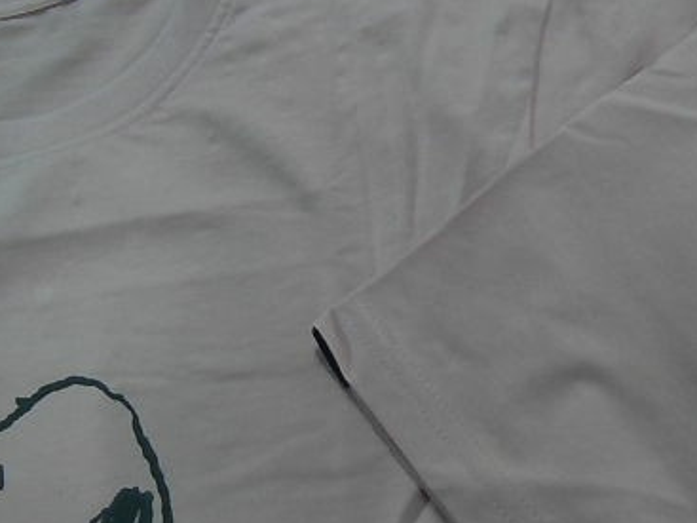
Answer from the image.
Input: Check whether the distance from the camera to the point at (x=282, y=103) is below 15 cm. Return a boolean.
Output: false
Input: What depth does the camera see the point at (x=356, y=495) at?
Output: 25.7 cm
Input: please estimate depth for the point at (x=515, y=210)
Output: 27.0 cm
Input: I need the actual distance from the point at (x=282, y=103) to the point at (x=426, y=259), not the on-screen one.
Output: 8.1 cm
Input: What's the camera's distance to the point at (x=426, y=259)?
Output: 27.4 cm
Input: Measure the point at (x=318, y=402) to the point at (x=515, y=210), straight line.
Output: 8.5 cm
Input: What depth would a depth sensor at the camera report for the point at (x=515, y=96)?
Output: 28.3 cm
